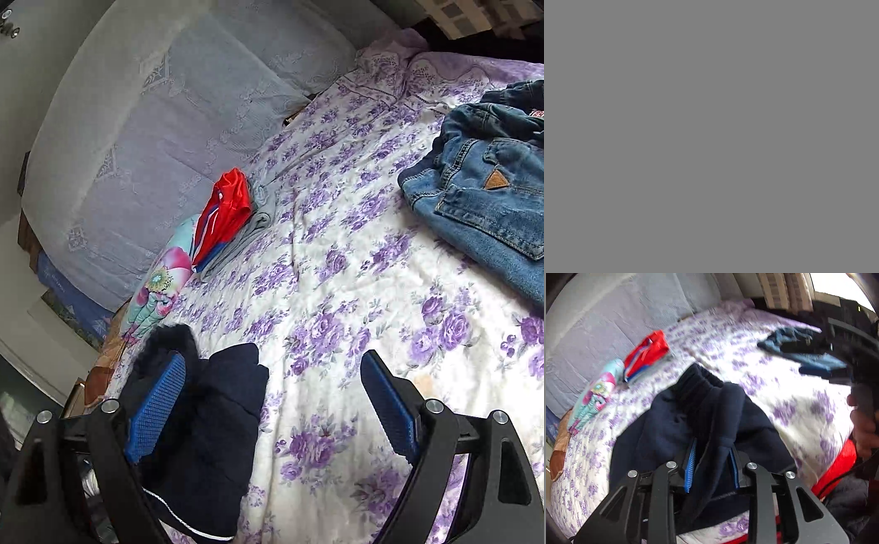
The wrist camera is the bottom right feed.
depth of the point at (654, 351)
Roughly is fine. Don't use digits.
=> forty-four centimetres
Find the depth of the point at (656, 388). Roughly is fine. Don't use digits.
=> thirty-six centimetres
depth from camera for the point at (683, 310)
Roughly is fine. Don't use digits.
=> sixty-three centimetres
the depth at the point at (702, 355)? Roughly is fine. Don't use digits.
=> forty-two centimetres
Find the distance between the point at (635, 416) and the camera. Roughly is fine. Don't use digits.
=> thirty-one centimetres
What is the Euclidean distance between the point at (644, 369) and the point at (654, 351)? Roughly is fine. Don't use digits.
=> nine centimetres
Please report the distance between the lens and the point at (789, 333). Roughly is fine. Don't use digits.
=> thirty-one centimetres
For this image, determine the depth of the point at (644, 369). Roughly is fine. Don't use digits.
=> forty-six centimetres
